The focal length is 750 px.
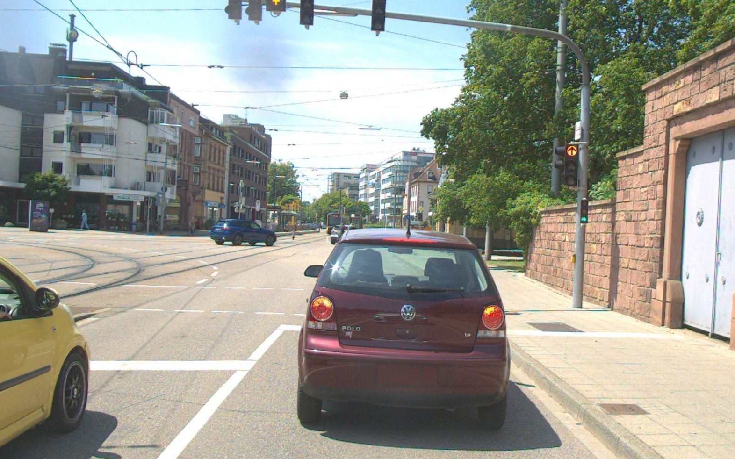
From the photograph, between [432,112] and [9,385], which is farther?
[432,112]

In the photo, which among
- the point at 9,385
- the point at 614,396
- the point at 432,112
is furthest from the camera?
the point at 432,112

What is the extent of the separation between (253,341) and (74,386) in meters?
4.13

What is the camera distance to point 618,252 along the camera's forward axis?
14.4m

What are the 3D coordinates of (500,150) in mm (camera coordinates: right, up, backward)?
(5275, 3007, -29870)

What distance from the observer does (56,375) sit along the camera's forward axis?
518cm

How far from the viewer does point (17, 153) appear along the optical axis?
7086 cm

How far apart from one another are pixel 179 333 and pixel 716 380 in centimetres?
668

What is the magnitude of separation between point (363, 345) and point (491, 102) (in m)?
19.7

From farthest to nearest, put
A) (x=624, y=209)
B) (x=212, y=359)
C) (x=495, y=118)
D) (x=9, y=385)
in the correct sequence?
(x=495, y=118) > (x=624, y=209) > (x=212, y=359) > (x=9, y=385)

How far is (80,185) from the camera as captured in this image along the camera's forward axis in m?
69.5

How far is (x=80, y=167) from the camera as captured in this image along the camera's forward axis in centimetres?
7372

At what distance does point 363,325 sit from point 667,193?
8464 mm

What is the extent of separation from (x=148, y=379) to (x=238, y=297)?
7.82 meters

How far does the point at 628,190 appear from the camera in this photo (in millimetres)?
14051

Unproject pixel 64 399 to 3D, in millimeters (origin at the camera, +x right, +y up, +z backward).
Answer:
(-2082, -1113, -5292)

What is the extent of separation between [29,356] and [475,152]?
2648 centimetres

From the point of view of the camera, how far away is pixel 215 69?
21.4 metres

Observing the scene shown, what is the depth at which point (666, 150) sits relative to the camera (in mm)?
12159

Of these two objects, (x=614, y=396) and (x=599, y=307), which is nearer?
(x=614, y=396)

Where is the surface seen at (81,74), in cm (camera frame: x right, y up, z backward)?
(-2772, 1433, -7429)

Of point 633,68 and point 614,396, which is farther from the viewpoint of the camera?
point 633,68

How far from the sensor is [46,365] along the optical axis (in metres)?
5.00
